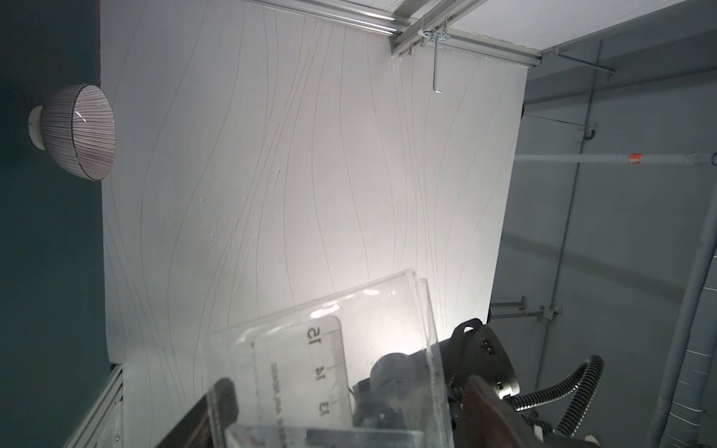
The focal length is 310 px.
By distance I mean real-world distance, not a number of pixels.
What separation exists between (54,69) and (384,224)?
62.3cm

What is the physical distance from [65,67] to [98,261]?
288 mm

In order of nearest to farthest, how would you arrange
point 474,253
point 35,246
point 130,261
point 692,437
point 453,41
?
point 35,246
point 130,261
point 453,41
point 474,253
point 692,437

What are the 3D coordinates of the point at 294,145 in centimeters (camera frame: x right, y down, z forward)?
(-13.9, -15.8, 66.0)

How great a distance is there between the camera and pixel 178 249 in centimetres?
62.0

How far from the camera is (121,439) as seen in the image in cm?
64.1

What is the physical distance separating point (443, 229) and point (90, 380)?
2.554 feet

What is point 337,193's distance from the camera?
0.708m

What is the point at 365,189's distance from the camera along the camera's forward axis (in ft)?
2.392

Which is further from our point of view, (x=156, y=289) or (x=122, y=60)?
(x=156, y=289)

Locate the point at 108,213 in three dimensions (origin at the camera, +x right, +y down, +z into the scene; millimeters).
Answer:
(-476, -18, 567)

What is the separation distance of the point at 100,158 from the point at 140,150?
0.179 m

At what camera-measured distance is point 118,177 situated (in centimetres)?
56.2

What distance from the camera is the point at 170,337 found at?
2.123 feet

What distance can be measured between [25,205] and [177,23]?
394mm

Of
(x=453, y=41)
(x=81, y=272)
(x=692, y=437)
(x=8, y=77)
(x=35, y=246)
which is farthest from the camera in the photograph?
(x=692, y=437)

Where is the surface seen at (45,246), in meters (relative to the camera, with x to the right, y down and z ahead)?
(-0.400, 0.026, 0.376)

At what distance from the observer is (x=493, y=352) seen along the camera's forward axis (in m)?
0.280

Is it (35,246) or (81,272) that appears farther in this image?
(81,272)

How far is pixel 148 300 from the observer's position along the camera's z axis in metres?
0.619

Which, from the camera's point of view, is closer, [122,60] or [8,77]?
[8,77]

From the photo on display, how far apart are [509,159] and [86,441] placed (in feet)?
3.452

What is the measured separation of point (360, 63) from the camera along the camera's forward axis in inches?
26.63
